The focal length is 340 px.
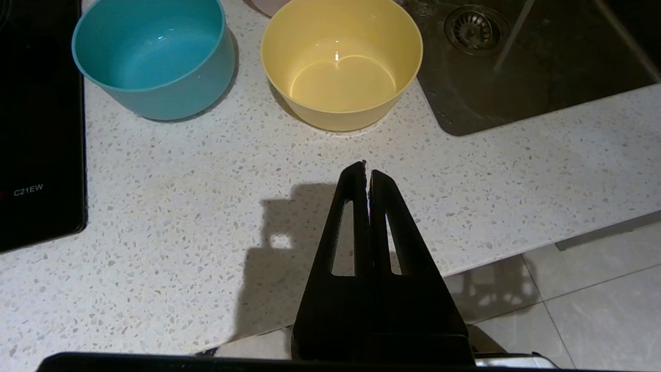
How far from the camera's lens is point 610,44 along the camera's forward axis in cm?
31.2

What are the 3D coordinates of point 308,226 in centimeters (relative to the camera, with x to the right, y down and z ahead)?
(-1.8, 2.8, 26.2)

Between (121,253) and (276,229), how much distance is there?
0.12 meters

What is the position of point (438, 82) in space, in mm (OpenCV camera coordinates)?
(97, -98, 303)

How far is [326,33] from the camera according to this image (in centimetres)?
31.3

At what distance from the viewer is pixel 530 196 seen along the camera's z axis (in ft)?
0.87

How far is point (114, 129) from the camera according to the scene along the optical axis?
0.973 ft

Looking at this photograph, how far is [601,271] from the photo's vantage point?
0.95m

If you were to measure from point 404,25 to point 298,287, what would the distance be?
8.66 inches

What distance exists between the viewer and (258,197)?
0.890 feet

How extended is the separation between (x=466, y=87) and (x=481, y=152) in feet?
0.21

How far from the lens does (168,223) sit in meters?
0.27

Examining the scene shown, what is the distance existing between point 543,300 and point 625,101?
0.80 meters

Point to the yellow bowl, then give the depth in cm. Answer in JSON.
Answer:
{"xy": [342, 67], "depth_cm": 31.0}

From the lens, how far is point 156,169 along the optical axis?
0.28m
